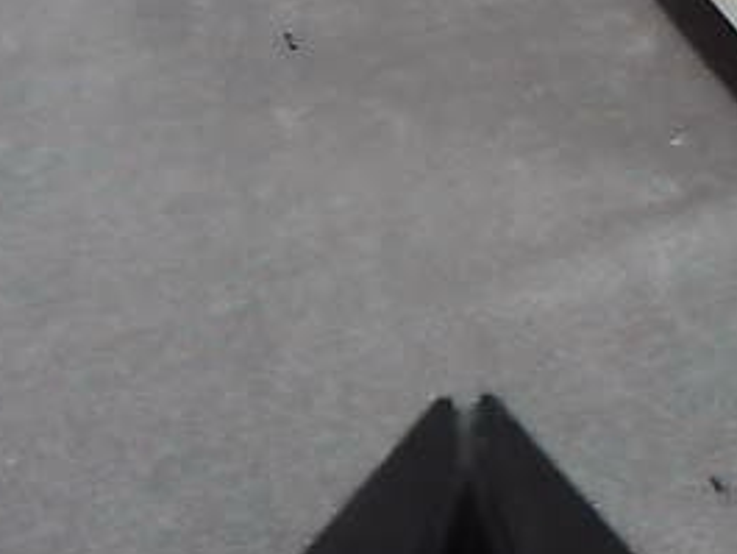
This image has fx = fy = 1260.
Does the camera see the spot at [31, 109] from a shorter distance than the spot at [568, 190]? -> No
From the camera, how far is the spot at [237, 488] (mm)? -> Roughly 302 mm from the viewpoint.
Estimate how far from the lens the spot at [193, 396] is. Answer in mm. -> Roughly 329 mm.
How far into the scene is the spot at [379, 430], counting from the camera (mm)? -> Around 307 mm.
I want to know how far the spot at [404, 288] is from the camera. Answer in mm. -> Roughly 347 mm from the viewpoint.
